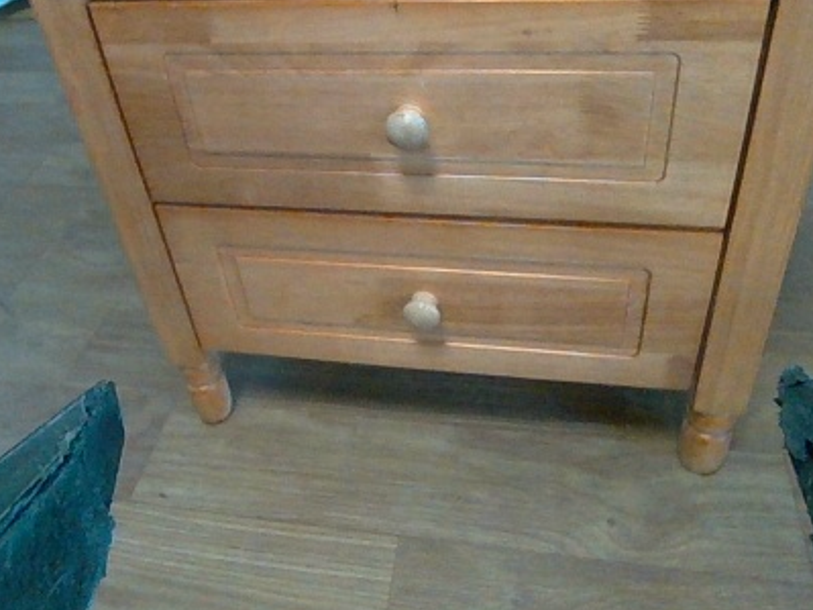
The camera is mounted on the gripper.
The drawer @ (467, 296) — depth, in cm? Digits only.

56.4

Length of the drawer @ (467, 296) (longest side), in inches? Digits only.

14.7

